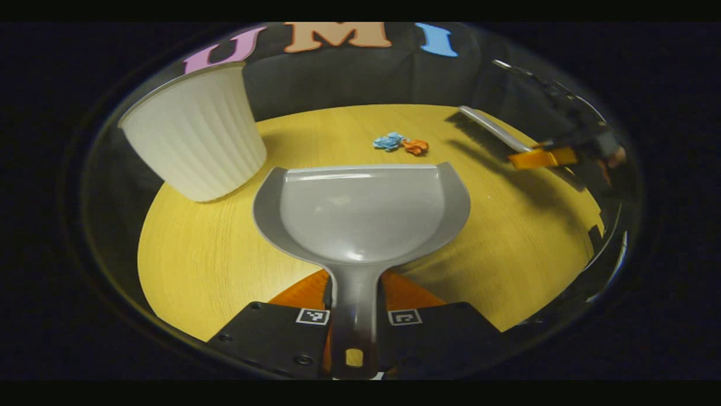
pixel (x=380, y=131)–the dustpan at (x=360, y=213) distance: 8.3 inches
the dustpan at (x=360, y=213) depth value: 6.4 inches
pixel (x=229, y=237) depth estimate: 6.4 inches
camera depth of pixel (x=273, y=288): 5.1 inches
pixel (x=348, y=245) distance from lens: 5.7 inches
